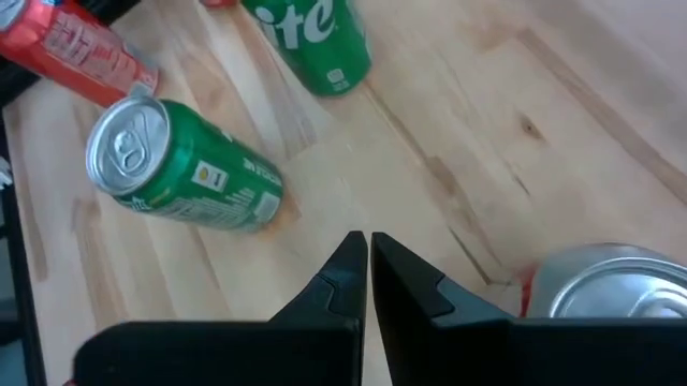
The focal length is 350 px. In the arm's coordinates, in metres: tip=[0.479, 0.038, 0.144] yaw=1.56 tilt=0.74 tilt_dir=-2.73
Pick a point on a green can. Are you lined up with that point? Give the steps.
Green can: pixel (173, 167)
Where the gripper would land if it went straight down: (430, 275)
Gap right in the picture ≈ -0.107 m
Gap up in the picture ≈ 0.048 m
Picture right, in the arm's axes = (cos(yaw), sin(yaw)) = (cos(1.56), sin(1.56)) = (0.011, 1.000)
Picture up, in the arm's axes = (-sin(yaw), cos(yaw)) = (-1.000, 0.011)
Move = gap right × picture right + gap up × picture up = -0.107 × (0.011, 1.000) + 0.048 × (-1.000, 0.011) = (-0.049, -0.106) m
Goal = tip + move = (0.479, 0.038) + (-0.049, -0.106) = (0.430, -0.068) m
Distance to move = √((-0.049)² + (-0.106)²) = 0.117 m
Lined up (within 0.02 m)? 0.117 ≥ 0.02, so no
